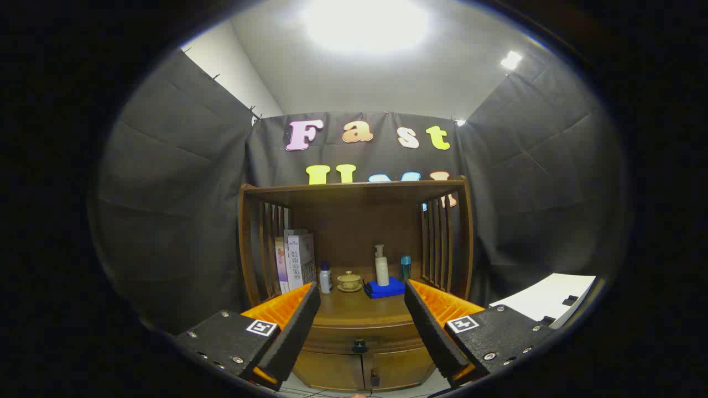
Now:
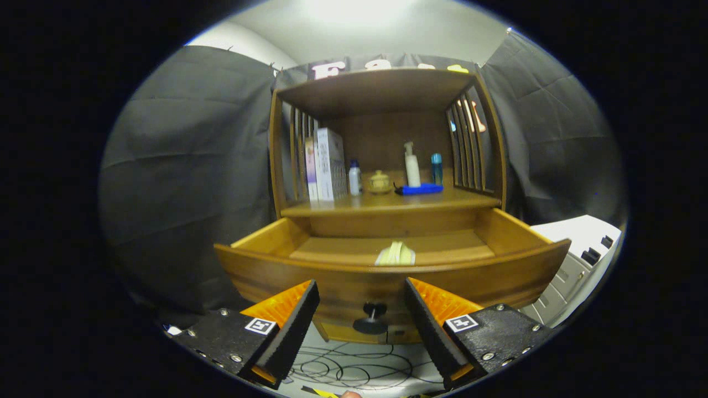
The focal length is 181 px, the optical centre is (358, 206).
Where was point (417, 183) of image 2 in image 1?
[385, 282]
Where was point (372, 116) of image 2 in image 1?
[344, 207]
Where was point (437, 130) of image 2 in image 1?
[408, 226]
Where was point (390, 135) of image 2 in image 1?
[362, 228]
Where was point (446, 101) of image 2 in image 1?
[421, 199]
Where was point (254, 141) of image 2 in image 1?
[223, 206]
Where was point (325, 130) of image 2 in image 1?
[296, 237]
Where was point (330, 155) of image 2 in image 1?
[301, 261]
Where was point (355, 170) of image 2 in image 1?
[326, 272]
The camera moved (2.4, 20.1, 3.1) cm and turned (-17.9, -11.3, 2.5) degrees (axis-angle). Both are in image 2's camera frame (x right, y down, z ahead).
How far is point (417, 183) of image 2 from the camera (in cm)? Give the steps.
Same point in image 1: (385, 282)
Lens distortion: too large to triangulate
Estimated depth: about 59.1 cm
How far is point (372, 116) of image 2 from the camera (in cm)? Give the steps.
Same point in image 1: (344, 207)
Lens distortion: too large to triangulate
Estimated depth: about 64.9 cm
